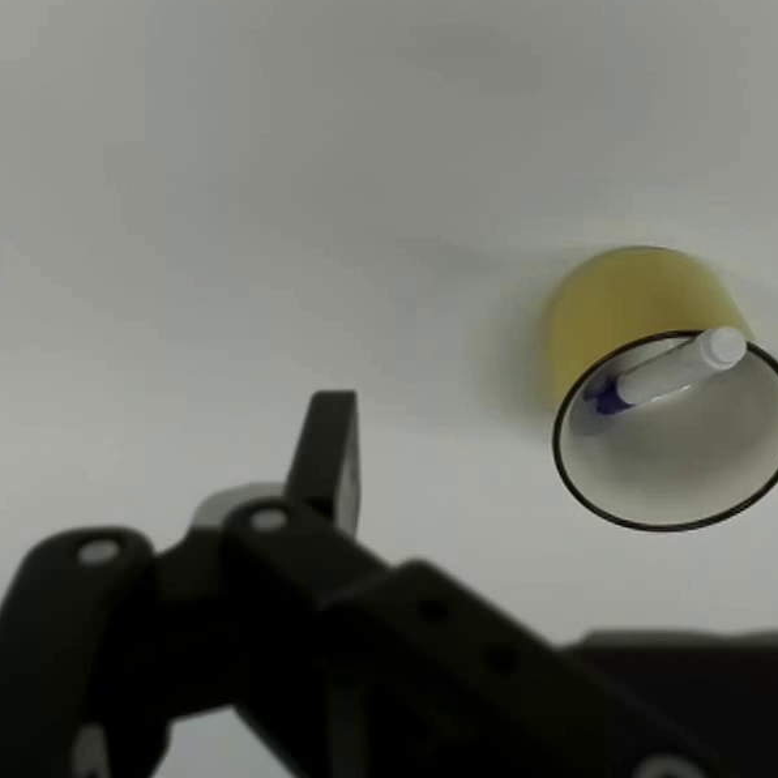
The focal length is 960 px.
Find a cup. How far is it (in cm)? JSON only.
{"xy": [672, 462], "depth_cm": 41.4}
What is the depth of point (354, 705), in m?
0.097
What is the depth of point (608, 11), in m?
0.371
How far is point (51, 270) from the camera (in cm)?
42.5
